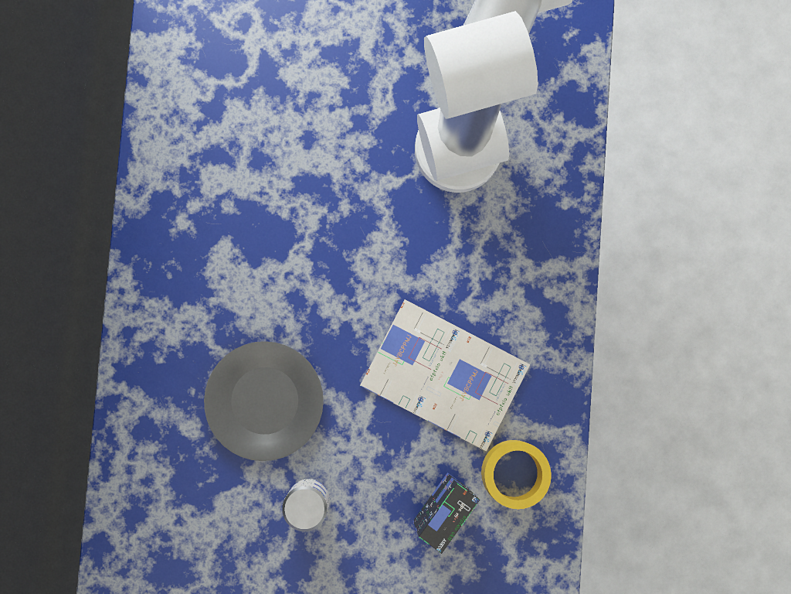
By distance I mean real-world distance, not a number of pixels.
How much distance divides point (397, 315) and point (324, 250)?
157 mm

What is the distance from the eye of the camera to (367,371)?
66.45 inches

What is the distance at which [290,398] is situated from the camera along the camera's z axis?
1.69 m

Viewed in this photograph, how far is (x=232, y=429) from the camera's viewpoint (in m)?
1.67

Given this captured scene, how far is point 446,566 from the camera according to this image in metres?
1.68

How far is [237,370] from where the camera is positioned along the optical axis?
168.3 centimetres

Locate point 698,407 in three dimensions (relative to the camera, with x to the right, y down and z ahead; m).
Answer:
(0.671, 0.244, 2.356)

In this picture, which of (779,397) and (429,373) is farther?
(779,397)

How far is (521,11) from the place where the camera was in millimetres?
1355

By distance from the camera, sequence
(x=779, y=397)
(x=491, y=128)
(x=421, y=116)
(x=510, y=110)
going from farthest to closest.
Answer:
(x=779, y=397) → (x=510, y=110) → (x=421, y=116) → (x=491, y=128)

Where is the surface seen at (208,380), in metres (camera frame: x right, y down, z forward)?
(-0.293, 0.130, 1.667)

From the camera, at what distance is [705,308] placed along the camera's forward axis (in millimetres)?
2374

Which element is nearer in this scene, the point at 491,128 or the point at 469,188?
the point at 491,128

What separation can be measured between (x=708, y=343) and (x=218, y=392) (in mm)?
1196

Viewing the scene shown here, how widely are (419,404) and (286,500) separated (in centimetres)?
26.8

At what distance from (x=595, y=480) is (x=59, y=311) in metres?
1.25

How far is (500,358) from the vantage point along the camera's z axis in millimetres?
1696
